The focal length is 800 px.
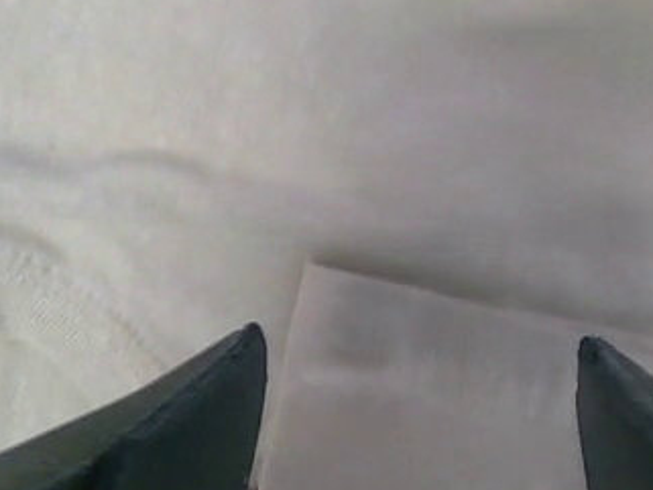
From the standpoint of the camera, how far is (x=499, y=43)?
188 millimetres

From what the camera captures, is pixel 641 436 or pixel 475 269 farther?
pixel 475 269

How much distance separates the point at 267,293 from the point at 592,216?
0.271ft

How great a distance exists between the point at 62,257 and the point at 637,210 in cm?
13.9

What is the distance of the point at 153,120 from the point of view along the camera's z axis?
19.0cm

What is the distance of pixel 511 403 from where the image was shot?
0.199 m

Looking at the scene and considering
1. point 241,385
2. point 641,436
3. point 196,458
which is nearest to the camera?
point 641,436

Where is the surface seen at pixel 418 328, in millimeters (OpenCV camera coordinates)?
(23, 21, 197)

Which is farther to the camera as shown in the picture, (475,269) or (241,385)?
(475,269)

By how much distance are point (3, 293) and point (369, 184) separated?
0.288 ft

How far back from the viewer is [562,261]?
19.5 cm

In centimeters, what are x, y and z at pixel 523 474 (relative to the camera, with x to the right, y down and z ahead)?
(5.1, 6.0, 20.2)

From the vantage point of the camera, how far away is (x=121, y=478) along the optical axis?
0.090 metres

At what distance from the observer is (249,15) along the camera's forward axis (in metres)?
0.187

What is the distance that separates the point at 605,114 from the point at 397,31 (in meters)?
0.055

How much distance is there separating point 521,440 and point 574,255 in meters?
0.050

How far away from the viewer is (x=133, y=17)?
187mm

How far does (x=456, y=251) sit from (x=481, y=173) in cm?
2.0

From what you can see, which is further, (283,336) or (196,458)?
(283,336)

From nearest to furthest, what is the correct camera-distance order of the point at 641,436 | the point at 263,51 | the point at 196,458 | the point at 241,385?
the point at 641,436
the point at 196,458
the point at 241,385
the point at 263,51

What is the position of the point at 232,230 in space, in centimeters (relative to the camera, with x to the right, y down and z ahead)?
(-2.1, -0.3, 19.4)

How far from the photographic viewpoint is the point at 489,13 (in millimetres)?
187

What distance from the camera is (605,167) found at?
19.2cm
